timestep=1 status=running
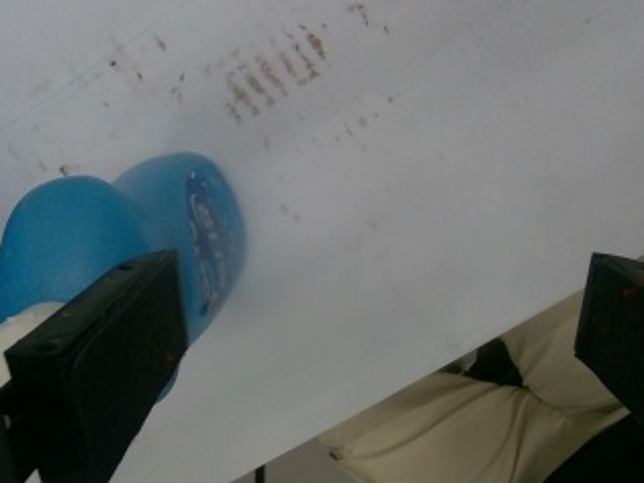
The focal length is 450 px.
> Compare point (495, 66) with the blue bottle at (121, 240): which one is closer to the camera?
the blue bottle at (121, 240)
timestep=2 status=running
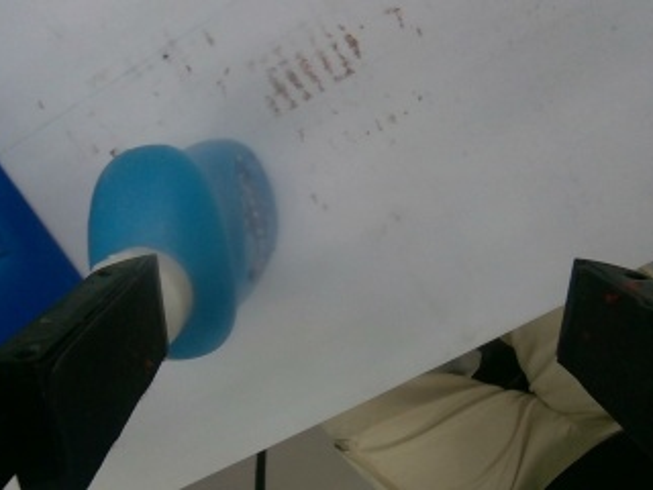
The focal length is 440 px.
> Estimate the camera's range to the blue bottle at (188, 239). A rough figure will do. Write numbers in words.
six inches
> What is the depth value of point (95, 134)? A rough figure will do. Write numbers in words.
twelve inches
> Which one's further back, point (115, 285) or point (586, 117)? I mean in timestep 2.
point (586, 117)
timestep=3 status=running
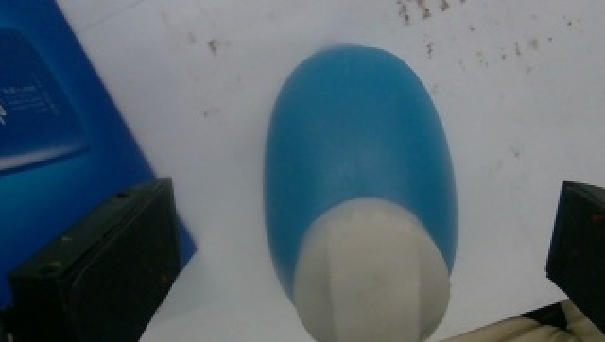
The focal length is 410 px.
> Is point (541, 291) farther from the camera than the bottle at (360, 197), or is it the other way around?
point (541, 291)
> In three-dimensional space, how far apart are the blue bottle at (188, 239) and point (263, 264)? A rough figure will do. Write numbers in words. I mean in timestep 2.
seven inches
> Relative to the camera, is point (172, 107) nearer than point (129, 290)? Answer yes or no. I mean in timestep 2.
no
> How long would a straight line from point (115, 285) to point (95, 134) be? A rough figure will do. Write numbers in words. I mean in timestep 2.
ten inches
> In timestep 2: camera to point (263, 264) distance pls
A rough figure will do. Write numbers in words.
thirteen inches
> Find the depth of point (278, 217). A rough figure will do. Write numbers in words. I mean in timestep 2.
thirteen inches
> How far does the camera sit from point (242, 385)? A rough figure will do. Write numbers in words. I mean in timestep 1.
thirteen inches
